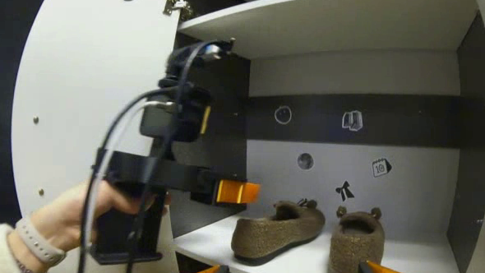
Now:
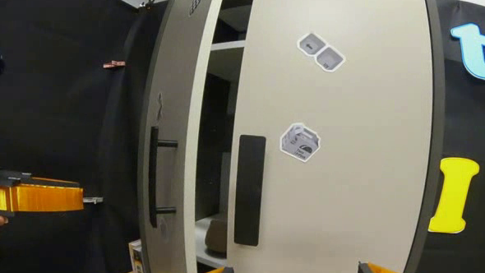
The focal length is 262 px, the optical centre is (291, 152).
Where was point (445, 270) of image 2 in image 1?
out of view
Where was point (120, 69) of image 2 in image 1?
hidden
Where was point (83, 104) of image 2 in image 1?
hidden
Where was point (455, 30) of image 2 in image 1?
hidden
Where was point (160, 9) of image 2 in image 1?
out of view
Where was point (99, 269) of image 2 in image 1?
out of view
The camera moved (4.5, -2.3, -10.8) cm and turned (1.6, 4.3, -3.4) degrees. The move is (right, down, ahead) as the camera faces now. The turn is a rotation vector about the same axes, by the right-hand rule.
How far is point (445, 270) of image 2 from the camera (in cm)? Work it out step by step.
In image 1: out of view, so can't triangulate
Depth by eye ≈ 84.6 cm
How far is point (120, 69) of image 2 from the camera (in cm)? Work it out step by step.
In image 1: hidden, so can't triangulate
Depth by eye ≈ 103.0 cm
